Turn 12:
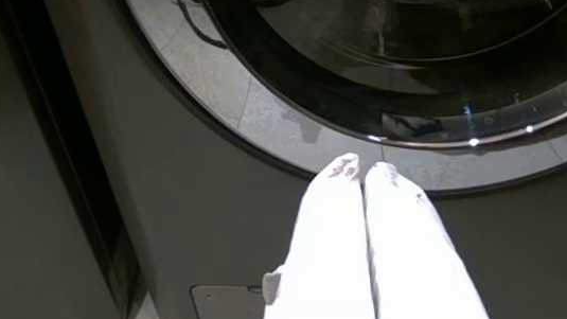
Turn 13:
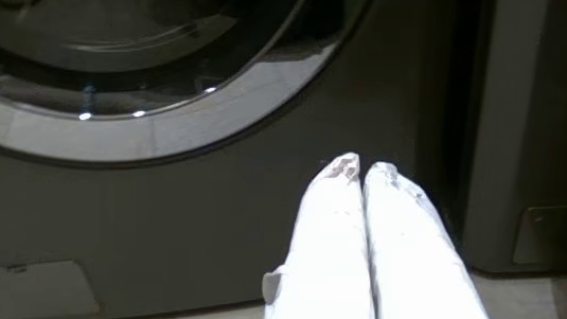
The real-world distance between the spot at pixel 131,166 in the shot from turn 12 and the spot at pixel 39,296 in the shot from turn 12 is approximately 10.5 inches.
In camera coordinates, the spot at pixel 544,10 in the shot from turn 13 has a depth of 27.0 inches.
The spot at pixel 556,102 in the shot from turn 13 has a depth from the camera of 29.7 inches.
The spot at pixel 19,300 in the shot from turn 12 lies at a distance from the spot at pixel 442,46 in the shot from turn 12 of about 22.9 inches.
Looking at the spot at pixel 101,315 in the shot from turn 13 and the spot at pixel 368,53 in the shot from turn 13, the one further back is the spot at pixel 101,315 in the shot from turn 13.
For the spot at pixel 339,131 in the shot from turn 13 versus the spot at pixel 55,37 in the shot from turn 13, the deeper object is the spot at pixel 339,131 in the shot from turn 13.
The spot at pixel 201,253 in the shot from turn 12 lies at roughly 30.0 inches from the camera.
